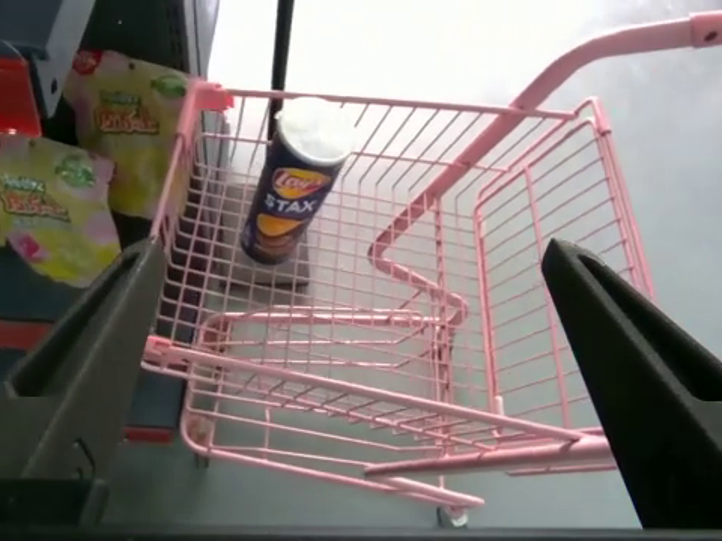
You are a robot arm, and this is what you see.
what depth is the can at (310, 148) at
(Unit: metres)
0.410 m.

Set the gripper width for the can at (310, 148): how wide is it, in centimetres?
6.4 cm.

